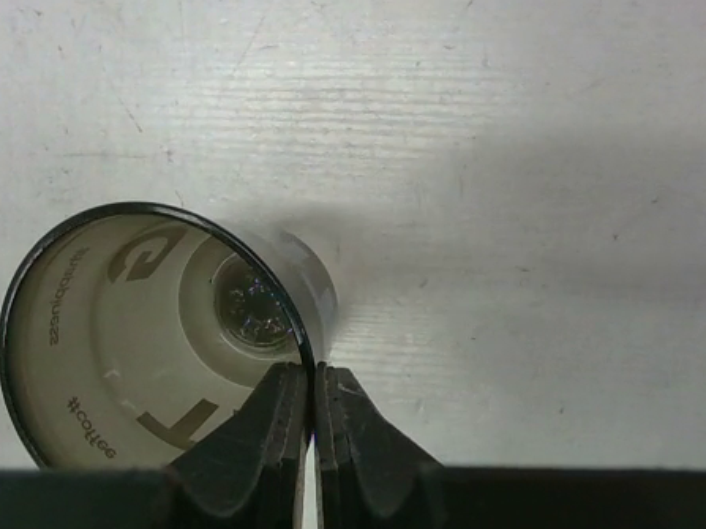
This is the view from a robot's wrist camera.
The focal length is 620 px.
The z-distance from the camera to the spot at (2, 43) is 0.256 meters.
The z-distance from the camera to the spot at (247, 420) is 0.100 meters.
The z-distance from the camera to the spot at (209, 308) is 0.241 meters.
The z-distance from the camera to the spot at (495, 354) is 0.244 meters.
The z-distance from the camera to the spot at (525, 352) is 0.242 meters.
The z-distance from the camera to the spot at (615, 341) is 0.236 meters.
